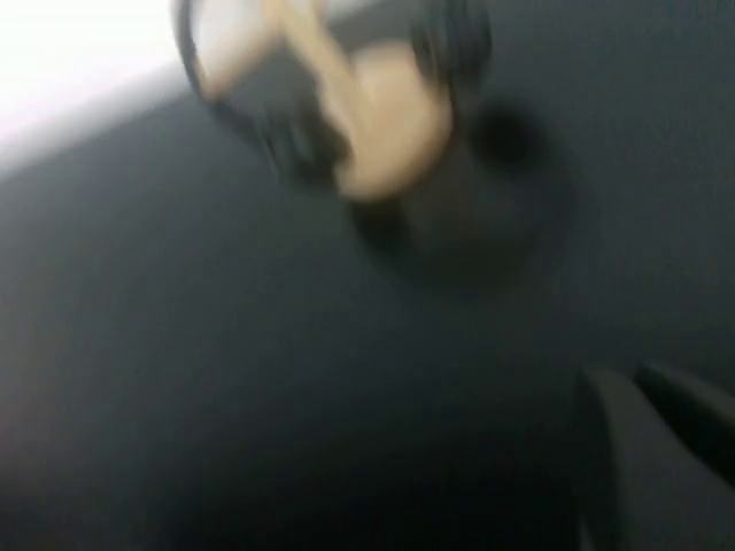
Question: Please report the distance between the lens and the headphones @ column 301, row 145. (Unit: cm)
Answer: around 45.8 cm

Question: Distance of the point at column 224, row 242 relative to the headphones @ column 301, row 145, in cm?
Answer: around 14.1 cm

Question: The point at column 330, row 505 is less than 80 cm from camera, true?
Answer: yes

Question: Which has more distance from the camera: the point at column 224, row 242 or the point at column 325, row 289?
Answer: the point at column 224, row 242

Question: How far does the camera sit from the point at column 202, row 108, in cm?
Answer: around 68.0 cm

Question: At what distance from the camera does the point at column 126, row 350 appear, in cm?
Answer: around 56.2 cm

